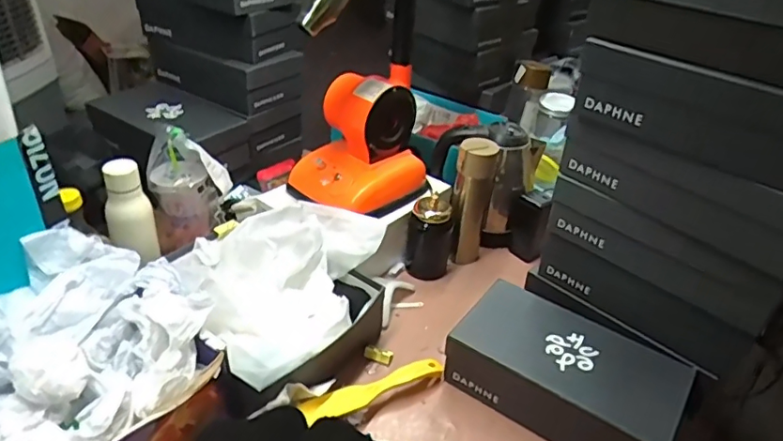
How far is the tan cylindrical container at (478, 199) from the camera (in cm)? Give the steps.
Edges: (482, 138), (457, 264)
Physical span ≈ 23.3 cm
Span in pixels = √((482 - 457)² + (264 - 138)²) = 128 px
Focal length ≈ 560 px
Distance = focal length × physical span / span in pixels = 560 × 23.3 / 128 = 101.9 cm
